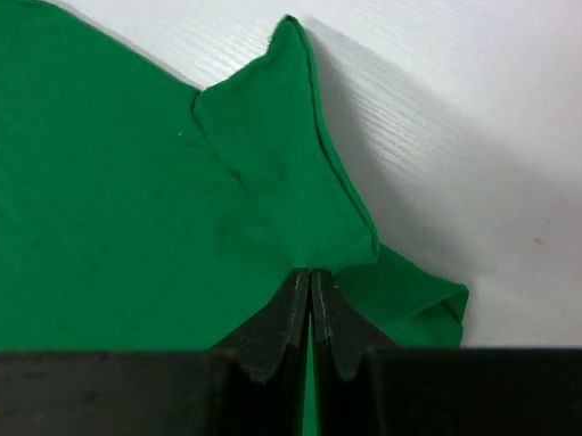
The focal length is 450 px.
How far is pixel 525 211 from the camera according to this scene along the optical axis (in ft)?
0.760

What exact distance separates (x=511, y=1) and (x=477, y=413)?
25.3 centimetres

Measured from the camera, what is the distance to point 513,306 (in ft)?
0.779

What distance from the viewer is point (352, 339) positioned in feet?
0.279

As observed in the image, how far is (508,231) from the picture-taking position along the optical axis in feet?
0.771

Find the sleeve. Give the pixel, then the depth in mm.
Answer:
(280, 138), 255 mm

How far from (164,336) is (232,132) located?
0.456 ft

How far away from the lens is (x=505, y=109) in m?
0.230

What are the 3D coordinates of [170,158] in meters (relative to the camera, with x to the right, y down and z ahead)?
(-0.075, -0.037, 0.284)

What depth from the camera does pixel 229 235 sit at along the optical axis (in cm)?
28.0

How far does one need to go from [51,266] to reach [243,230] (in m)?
0.144

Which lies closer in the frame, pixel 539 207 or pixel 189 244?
pixel 539 207

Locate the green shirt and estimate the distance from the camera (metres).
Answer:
(87, 172), 0.301 metres

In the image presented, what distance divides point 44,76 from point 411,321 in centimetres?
28.2

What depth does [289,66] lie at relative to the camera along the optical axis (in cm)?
24.7

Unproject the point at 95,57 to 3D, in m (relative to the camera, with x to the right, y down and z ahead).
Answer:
(-0.125, -0.103, 0.290)

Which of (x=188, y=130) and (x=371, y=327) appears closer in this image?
(x=371, y=327)

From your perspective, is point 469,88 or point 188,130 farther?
point 188,130

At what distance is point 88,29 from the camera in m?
0.289
